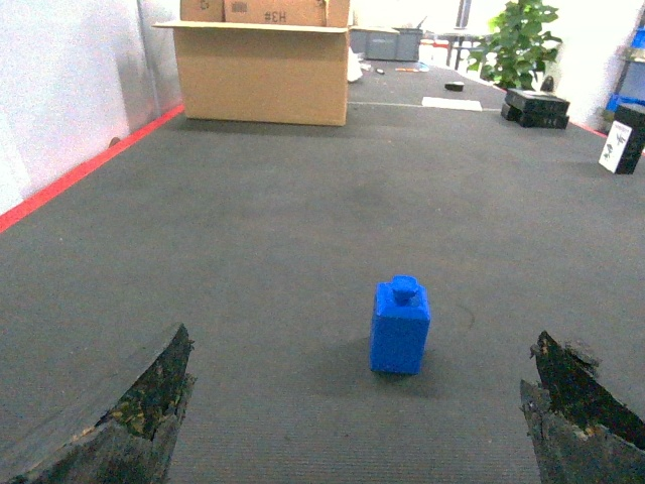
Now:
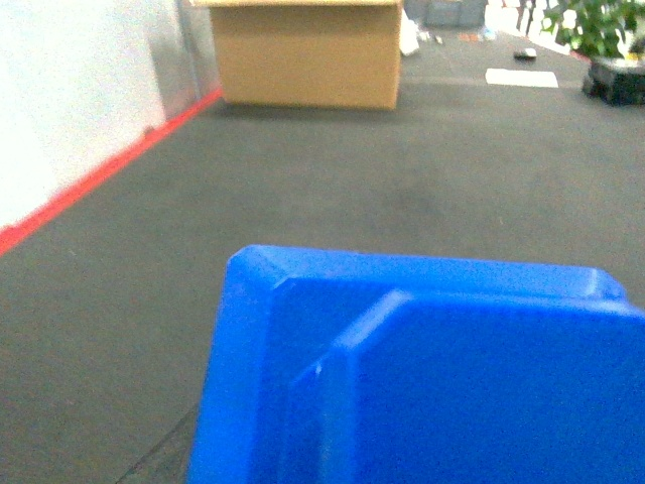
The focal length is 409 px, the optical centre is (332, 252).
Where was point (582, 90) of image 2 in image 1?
[501, 114]
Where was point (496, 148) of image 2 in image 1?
[433, 157]
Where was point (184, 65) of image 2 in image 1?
[146, 81]
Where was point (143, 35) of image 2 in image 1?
[111, 52]
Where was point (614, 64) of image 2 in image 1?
[524, 92]
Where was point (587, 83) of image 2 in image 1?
[504, 108]
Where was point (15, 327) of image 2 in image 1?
[17, 296]
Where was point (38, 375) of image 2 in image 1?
[49, 330]
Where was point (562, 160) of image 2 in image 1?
[487, 166]
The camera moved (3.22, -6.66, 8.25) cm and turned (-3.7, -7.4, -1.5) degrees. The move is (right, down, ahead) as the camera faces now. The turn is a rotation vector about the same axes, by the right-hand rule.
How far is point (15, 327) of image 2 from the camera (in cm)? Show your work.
In image 1: (17, 296)
Lens distortion: small
Without the rotation = (17, 296) rotated by (3.7, 7.4, 1.5) degrees = (94, 260)
Parallax in x = 94 − 15 = 79 px
Pixels from centre = 94 − 332 = -238 px
Depth = (focal length × move right − pixels from centre × move ahead) / parallax = (409 × 3.22 − (-238) × 8.25) / 79 = (1316.98 − (-1963.5)) / 79 = 3280.48 / 79 = 41.5 cm
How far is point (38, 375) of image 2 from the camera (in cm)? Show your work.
In image 1: (49, 330)
Lens distortion: small
Without the rotation = (49, 330) rotated by (3.7, 7.4, 1.5) degrees = (122, 292)
Parallax in x = 122 − 38 = 84 px
Pixels from centre = 122 − 332 = -210 px
Depth = (focal length × move right − pixels from centre × move ahead) / parallax = (409 × 3.22 − (-210) × 8.25) / 84 = (1316.98 − (-1732.5)) / 84 = 3049.48 / 84 = 36.3 cm
